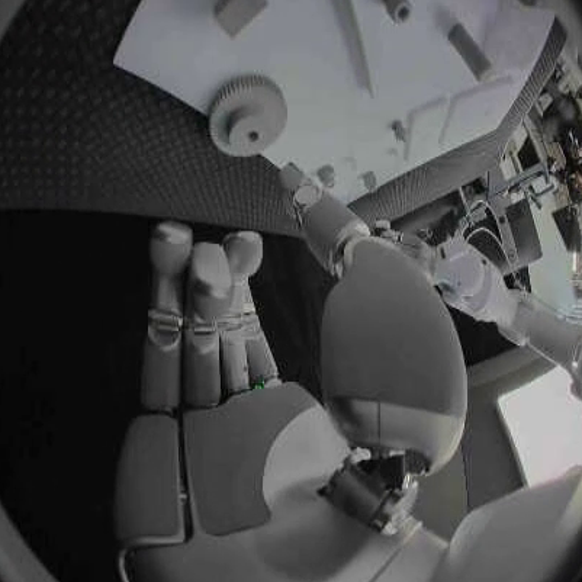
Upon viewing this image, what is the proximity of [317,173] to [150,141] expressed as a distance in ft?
0.65

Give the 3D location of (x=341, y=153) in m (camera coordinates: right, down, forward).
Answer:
(0.065, -0.136, 0.214)

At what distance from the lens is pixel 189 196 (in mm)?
198

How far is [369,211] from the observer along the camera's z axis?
487mm

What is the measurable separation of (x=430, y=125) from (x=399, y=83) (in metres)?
0.10

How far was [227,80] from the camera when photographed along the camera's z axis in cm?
9.5

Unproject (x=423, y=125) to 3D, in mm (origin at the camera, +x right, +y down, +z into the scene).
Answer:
(168, -160, 177)

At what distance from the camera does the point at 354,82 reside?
4.72 inches

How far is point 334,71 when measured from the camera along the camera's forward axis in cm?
10.9

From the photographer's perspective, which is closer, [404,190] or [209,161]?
[209,161]

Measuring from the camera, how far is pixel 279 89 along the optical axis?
11.0 cm

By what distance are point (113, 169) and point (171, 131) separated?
6.2 centimetres

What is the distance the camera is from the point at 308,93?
12.4 cm

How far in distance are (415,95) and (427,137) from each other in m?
0.10

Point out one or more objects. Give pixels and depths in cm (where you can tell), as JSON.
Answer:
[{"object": "gear", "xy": [240, 115], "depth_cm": 10.8}, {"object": "board", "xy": [376, 13]}]

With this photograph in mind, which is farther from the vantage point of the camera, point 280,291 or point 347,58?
point 280,291

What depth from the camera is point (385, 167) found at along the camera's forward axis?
0.899 ft

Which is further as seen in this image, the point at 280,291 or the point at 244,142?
the point at 280,291
